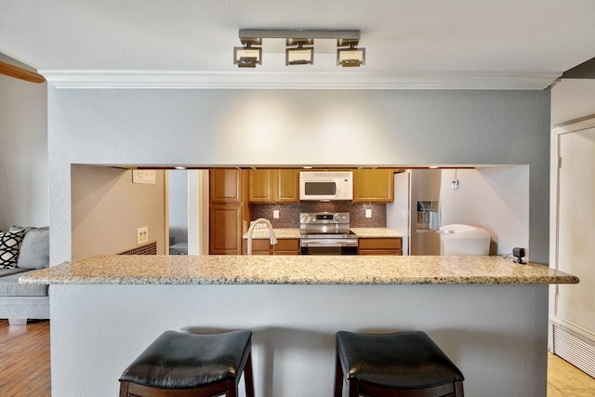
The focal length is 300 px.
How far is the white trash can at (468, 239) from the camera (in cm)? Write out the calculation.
Opposite edges: (440, 239), (491, 239)
Actual size ≈ 31.8 cm
Size in the image = 491 − 440 = 51 px
Depth = focal length × actual size ÷ size in the image = 300 × 31.8 ÷ 51 = 187.1 cm
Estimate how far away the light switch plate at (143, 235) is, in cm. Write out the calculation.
Opposite edges: (142, 226), (142, 244)
Actual size ≈ 12.7 cm
Size in the image = 244 − 226 = 18 px
Depth = focal length × actual size ÷ size in the image = 300 × 12.7 ÷ 18 = 211.7 cm
